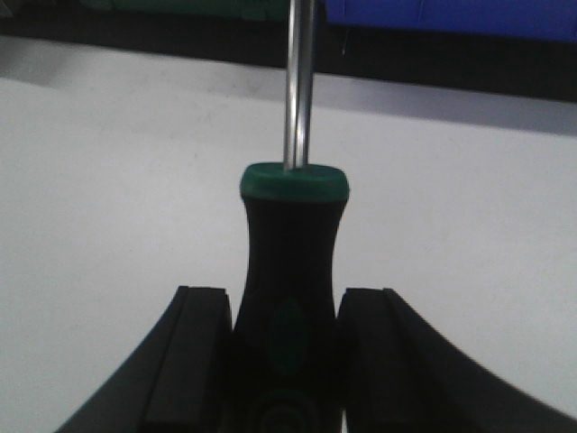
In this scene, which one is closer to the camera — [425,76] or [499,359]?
[499,359]

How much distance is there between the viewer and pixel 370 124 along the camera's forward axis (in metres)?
0.601

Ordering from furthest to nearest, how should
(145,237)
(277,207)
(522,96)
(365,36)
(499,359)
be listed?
(365,36) > (522,96) > (145,237) > (499,359) > (277,207)

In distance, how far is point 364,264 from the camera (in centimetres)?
49.0

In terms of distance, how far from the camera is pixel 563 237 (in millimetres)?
490

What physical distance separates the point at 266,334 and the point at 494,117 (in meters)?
0.583

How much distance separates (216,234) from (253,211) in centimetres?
43.6

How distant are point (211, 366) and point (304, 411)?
26 mm

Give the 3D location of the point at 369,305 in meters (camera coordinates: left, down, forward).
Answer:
(-0.020, 0.026, 0.112)

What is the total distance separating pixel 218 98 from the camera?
0.654 m

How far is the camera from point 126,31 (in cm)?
71.7

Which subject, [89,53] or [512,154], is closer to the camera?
[512,154]

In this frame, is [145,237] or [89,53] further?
[89,53]

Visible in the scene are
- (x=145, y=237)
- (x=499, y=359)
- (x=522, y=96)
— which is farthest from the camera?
(x=522, y=96)

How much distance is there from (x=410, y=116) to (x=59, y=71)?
548 millimetres

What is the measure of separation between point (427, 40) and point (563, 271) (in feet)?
1.149

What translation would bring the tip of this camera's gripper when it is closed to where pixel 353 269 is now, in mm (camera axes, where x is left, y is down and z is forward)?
(-72, 44, 368)

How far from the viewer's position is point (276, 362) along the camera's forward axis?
0.096m

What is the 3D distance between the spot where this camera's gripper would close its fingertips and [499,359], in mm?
384

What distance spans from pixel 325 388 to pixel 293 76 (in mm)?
90

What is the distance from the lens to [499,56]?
604 mm

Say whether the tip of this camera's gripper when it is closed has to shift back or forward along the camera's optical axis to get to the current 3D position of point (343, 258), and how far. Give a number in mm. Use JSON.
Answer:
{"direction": "forward", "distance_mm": 376}

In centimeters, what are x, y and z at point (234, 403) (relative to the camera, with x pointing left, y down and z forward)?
(1.1, 4.3, 9.5)

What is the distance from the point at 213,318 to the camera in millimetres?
110

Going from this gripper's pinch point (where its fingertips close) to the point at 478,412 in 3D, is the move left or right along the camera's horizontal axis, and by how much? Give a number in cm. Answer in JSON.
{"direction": "right", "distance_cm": 2.9}

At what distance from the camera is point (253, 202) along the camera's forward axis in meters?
0.097

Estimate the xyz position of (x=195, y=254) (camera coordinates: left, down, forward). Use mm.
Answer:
(107, 61, 513)
